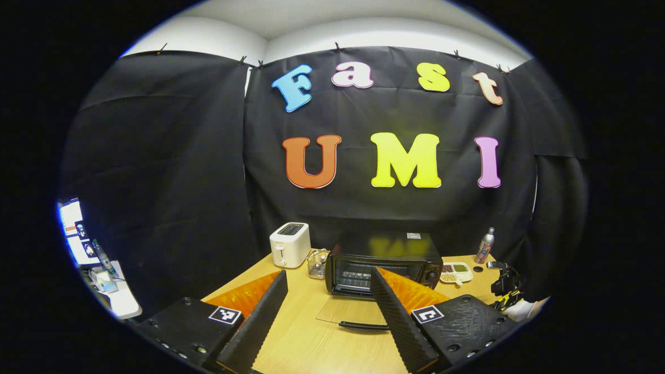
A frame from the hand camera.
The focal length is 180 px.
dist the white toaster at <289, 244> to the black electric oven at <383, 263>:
354 millimetres.
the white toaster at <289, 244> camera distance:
608 millimetres.
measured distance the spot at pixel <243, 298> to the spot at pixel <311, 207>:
791 millimetres.
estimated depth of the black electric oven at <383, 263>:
406 millimetres.
